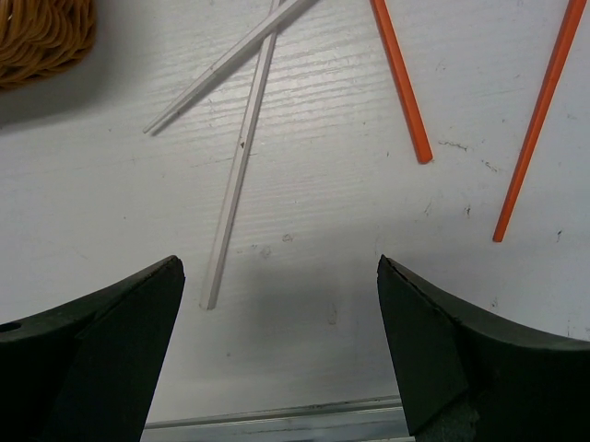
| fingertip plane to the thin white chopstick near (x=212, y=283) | 26 millimeters |
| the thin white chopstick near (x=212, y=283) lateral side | left |
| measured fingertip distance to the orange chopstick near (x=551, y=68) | 168 millimeters |
